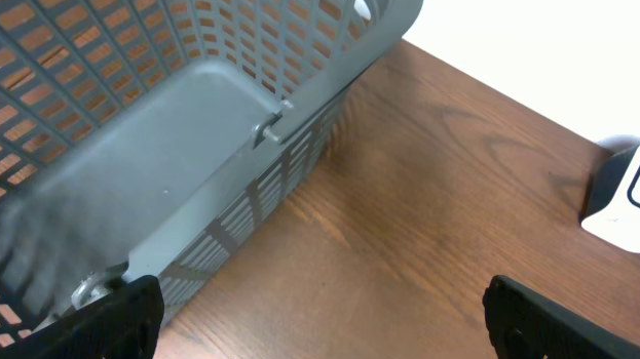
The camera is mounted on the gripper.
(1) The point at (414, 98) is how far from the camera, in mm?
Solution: Depth: 518 millimeters.
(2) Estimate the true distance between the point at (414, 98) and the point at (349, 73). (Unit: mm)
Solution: Roughly 376 millimeters in a straight line.
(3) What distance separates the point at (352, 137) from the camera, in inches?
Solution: I'd estimate 19.0 inches.
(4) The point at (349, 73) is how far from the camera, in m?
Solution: About 0.173 meters.
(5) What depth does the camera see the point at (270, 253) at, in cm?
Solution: 41.3 centimeters, roughly.
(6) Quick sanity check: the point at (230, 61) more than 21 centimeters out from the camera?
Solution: yes
